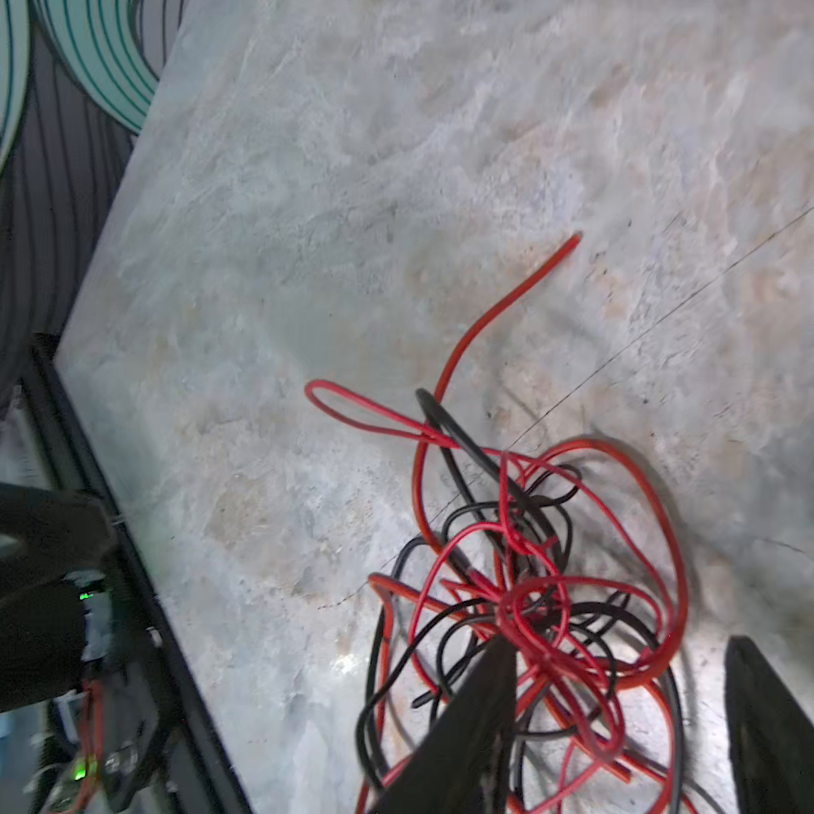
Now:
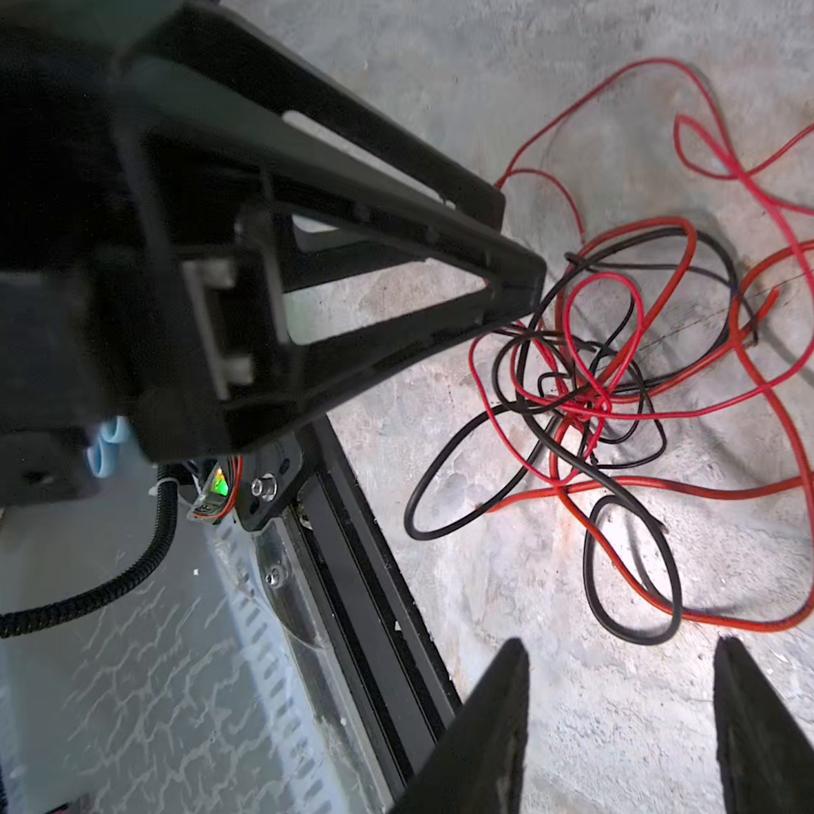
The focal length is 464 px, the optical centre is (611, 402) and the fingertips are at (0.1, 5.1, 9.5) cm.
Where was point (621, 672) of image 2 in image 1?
out of view
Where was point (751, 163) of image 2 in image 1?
[486, 318]
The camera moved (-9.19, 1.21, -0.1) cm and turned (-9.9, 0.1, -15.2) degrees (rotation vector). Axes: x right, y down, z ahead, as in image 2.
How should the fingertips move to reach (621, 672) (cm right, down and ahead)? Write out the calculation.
In image 1: out of view, so can't triangulate
Depth by eye ≈ 18.7 cm
Right of the camera ≈ 0.4 cm
Down from the camera ≈ 10.2 cm
From the fingertips = (right, down, depth) − fingertips = (0.4, 10.2, 18.7) − (0.1, 5.1, 9.5) = (0.3, 5.1, 9.2) cm
Would the fingertips close on that exact spot? no
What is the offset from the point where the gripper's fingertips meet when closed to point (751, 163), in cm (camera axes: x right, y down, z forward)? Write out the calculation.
In image 1: (486, 318)
Lens distortion: small
Without the rotation = (486, 318) rotated by (9.9, -0.1, 15.2) degrees = (517, 200)
Shift in x = 517 − 751 = -234 px
Pixels from centre = 517 − 611 = -94 px
Depth = (focal length × move right − pixels from centre × move ahead) / shift = (464 × (-9.19) − (-94) × (-0.1)) / (-234) = (-4264.16 − 9.4) / (-234) = -4273.56 / (-234) = 18.3 cm
Right of the camera ≈ 5.5 cm
Down from the camera ≈ -8.7 cm
From the fingertips = (right, down, depth) − fingertips = (5.5, -8.7, 18.3) − (0.1, 5.1, 9.5) = (5.4, -13.8, 8.8) cm
Would the fingertips close on that exact spot? no
